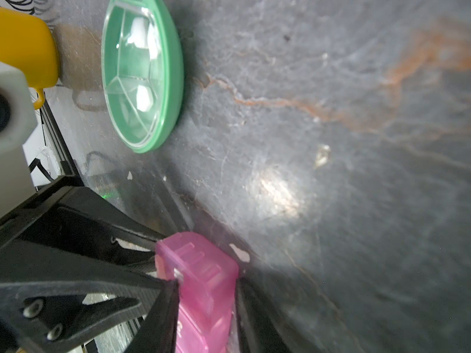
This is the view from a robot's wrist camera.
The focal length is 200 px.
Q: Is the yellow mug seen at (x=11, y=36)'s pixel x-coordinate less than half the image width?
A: yes
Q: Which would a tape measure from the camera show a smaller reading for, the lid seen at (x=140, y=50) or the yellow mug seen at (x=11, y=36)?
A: the lid
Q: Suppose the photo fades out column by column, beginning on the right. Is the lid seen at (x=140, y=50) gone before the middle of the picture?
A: no
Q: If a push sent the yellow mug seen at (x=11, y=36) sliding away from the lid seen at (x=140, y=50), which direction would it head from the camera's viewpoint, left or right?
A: left
